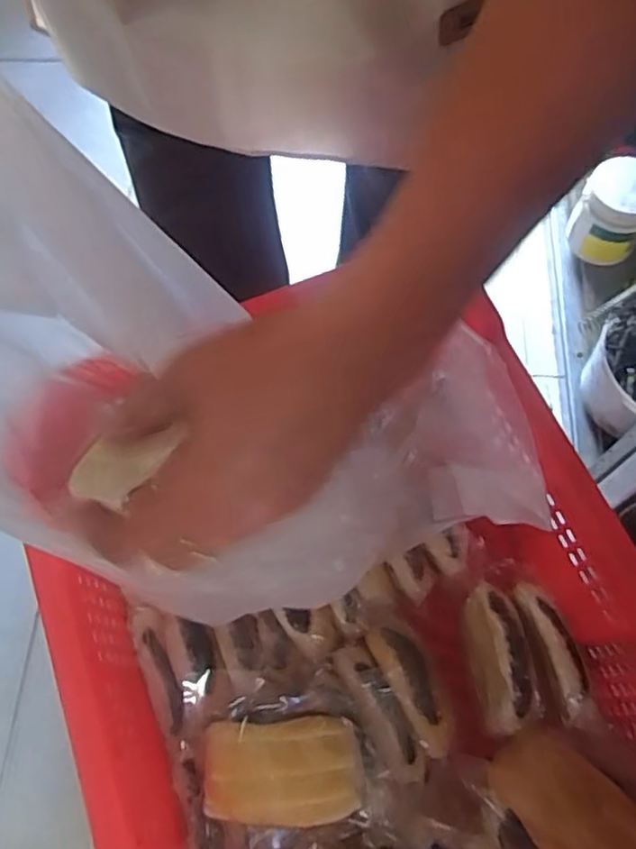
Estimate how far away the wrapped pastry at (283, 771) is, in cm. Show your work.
Edges: (203, 773), (364, 773)
Physical size ≈ 11.2 cm
Size in the image = 364 − 203 = 161 px
Focal length ≈ 640 px
Depth = focal length × physical size / size in the image = 640 × 11.2 / 161 = 44.5 cm
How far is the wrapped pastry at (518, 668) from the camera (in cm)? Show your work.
Edges: (479, 582), (513, 734)
Physical size ≈ 12.3 cm
Size in the image = √((513 − 479)² + (734 − 582)²) = 156 px
Depth = focal length × physical size / size in the image = 640 × 12.3 / 156 = 50.5 cm
